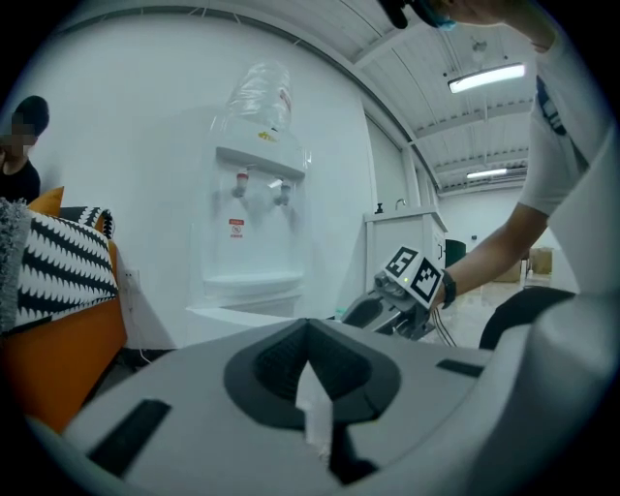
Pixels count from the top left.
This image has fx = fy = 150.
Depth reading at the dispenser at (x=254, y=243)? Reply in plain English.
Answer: The camera's distance to the dispenser at (x=254, y=243) comes out to 342 mm.
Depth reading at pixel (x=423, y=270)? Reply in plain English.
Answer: The camera's distance to pixel (x=423, y=270) comes out to 176 mm.
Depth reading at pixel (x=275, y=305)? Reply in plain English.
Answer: The camera's distance to pixel (x=275, y=305) comes out to 346 mm.
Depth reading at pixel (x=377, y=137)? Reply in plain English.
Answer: The camera's distance to pixel (x=377, y=137) comes out to 1756 mm.
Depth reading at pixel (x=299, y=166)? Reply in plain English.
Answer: The camera's distance to pixel (x=299, y=166) comes out to 384 mm.
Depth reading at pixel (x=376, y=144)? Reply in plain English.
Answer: The camera's distance to pixel (x=376, y=144) comes out to 1691 mm.
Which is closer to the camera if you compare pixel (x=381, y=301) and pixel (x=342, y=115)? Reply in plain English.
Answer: Measured from the camera, the closer of pixel (x=381, y=301) and pixel (x=342, y=115) is pixel (x=381, y=301).
